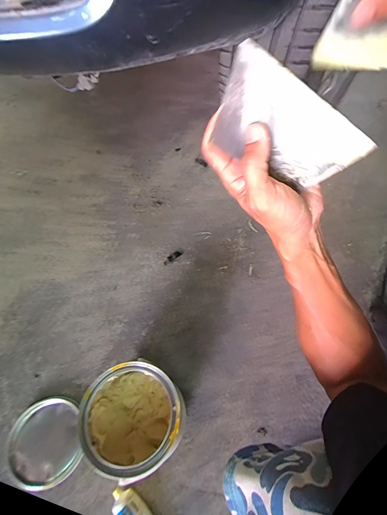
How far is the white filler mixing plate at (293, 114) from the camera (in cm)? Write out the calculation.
Endpoints: (237, 45), (368, 155)
Real size ~ 14.7 cm
Size in pixels = sqrt((368 - 237)**2 + (155 - 45)**2) = 171 px
Focal length ~ 280 px
Distance from the camera = focal length * real size / size in pixels = 280 * 14.7 / 171 = 24.1 cm
